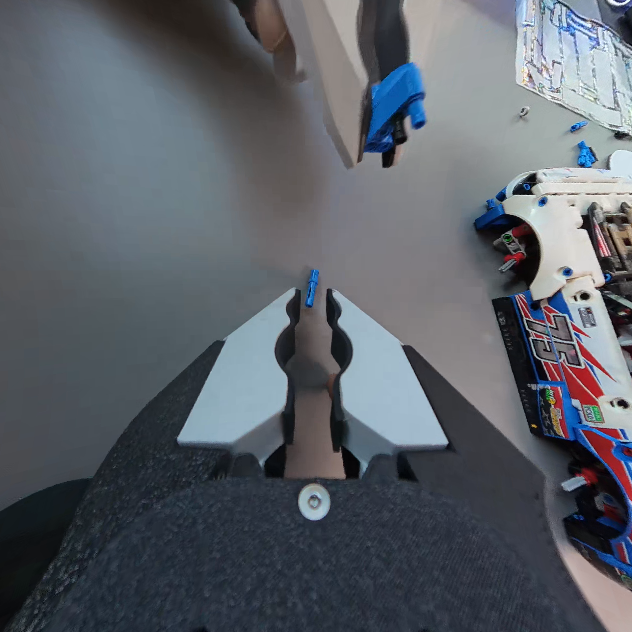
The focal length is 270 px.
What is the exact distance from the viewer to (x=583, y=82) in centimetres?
29.2

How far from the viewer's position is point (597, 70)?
303mm

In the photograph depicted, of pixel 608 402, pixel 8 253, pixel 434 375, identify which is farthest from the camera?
pixel 608 402

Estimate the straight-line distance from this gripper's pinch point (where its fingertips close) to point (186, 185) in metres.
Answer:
0.099

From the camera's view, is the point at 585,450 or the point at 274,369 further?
the point at 585,450

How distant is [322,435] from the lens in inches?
5.88

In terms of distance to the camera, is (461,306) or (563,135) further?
(563,135)

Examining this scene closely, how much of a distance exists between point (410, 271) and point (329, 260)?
0.060m

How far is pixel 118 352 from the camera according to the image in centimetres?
13.2

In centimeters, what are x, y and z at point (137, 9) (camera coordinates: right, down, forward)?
(-11.4, -19.6, 17.0)

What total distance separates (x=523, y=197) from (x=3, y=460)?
31.1 cm

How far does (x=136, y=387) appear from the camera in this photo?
131 millimetres

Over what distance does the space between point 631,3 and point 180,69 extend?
601 mm

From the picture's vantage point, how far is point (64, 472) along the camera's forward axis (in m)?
0.117

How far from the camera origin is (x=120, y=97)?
15.6 centimetres

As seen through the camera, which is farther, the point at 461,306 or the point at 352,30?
the point at 461,306

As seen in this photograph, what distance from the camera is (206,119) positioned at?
0.168 m

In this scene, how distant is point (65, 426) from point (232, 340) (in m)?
0.097

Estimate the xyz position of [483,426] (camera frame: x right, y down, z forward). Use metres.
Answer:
(0.043, 0.028, 0.068)

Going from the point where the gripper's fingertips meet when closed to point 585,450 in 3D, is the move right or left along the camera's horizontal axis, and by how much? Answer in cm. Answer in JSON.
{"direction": "right", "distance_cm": 18.2}

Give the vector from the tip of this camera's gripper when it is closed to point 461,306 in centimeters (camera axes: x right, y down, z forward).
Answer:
(10.6, 0.8, 3.9)

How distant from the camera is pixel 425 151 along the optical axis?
21.2cm

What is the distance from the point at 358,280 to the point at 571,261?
0.128 metres

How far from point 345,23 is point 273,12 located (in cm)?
4.9

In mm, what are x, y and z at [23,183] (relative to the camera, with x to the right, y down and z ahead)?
(-149, -67, 135)

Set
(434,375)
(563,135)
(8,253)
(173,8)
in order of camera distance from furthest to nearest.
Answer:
(563,135) > (173,8) > (8,253) > (434,375)

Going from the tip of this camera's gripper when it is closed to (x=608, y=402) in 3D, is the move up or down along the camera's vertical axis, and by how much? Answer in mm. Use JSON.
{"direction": "down", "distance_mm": 65}
